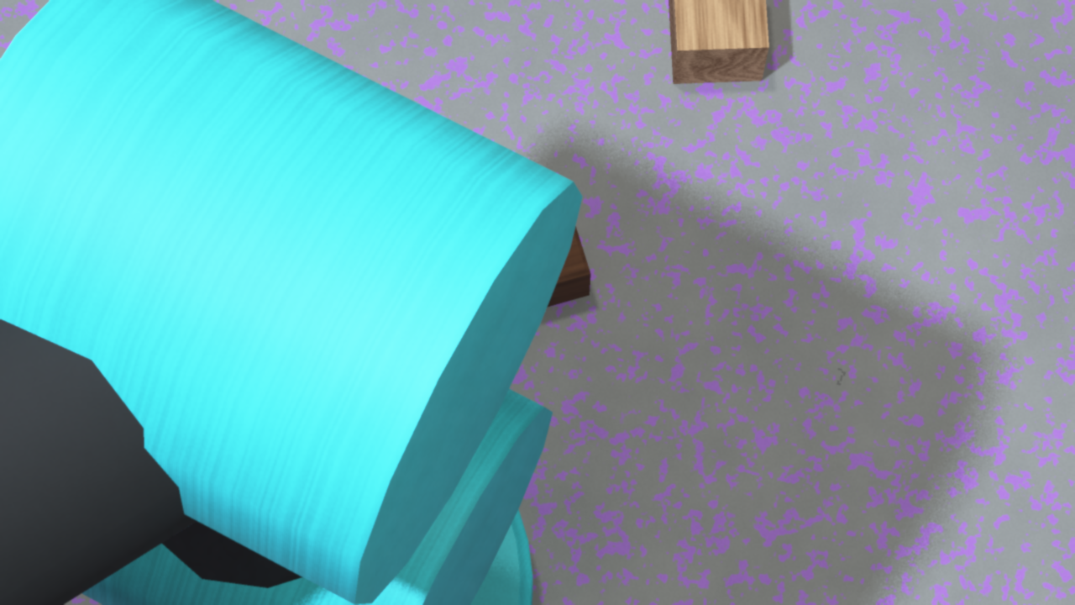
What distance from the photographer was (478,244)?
0.537 m

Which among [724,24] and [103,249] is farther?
[724,24]

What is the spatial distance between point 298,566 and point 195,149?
90 millimetres

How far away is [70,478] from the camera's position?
54.8cm

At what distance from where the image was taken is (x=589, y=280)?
900 millimetres

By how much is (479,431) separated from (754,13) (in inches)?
13.28

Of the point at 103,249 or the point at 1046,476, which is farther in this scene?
the point at 1046,476

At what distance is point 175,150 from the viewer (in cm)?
54.0

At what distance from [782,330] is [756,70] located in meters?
0.091

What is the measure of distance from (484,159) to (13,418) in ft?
0.358

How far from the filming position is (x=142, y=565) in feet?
2.246

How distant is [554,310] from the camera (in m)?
0.917

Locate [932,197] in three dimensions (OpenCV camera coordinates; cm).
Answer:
(13.6, -3.6, 92.9)

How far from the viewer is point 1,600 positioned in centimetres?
55.8

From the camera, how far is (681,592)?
88.9cm

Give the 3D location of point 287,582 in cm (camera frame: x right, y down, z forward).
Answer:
(-6.2, 6.9, 67.1)

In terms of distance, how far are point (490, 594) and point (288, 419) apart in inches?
12.99

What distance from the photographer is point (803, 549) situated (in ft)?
2.931

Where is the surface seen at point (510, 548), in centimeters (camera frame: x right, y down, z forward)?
(-0.9, 7.8, 85.8)

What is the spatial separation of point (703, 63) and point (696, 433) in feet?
0.415

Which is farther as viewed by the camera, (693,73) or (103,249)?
(693,73)
